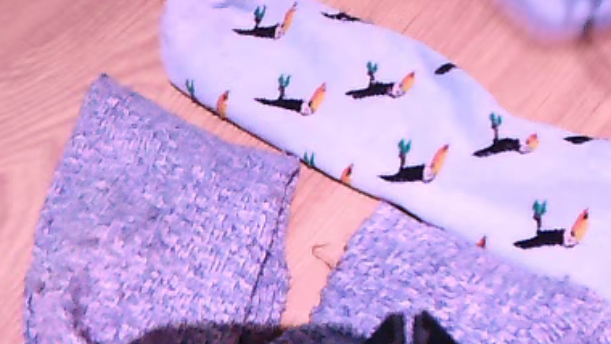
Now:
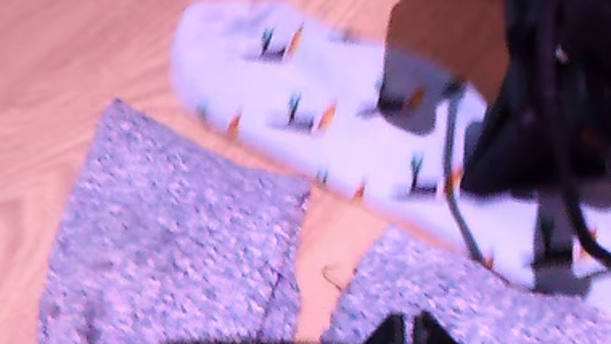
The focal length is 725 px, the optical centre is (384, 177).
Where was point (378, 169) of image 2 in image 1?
[367, 150]
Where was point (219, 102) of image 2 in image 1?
[209, 76]
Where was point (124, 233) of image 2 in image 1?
[110, 209]
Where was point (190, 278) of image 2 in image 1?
[177, 255]
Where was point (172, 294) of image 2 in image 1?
[159, 271]
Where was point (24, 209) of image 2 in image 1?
[10, 185]
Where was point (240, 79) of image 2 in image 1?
[229, 55]
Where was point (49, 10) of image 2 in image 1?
out of view
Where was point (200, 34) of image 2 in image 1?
[188, 9]
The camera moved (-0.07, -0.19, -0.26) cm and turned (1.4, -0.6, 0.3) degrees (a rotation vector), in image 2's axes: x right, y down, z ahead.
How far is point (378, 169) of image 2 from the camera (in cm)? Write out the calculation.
In image 1: (367, 150)
Lens distortion: small
With the camera's turn undone = (367, 150) rotated by (-1.4, 0.6, -0.3) degrees = (375, 168)
Disparity in x = 375 − 378 = -3 px, too small to triangulate
Depth ≈ 31.3 cm
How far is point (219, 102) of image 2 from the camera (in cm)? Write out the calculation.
In image 1: (209, 76)
Lens distortion: small
With the camera's turn undone = (209, 76) rotated by (-1.4, 0.6, -0.3) degrees = (217, 95)
Disparity in y = 95 − 102 = -7 px, too small to triangulate
Depth ≈ 31.6 cm
